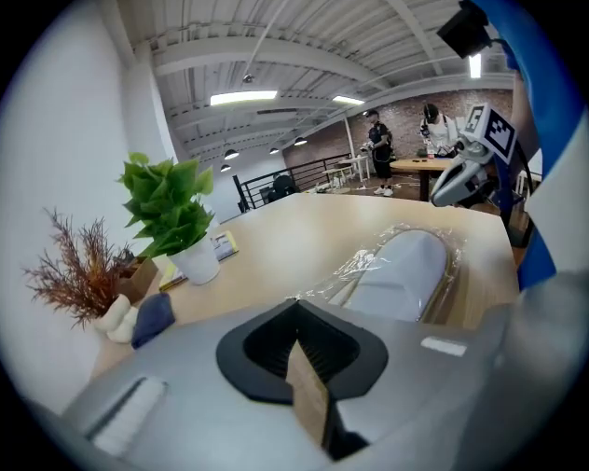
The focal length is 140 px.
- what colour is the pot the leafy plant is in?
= The pot is white.
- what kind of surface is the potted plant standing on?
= a light wooden tabletop
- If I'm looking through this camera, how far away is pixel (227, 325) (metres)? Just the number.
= 0.183
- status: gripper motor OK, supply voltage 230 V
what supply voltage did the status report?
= 230 V
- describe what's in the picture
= A fisheye view of a light wooden table with a leafy potted plant, a dried reddish-brown plant and a pale item in clear plastic, with a robot arm on the right and people in the background.
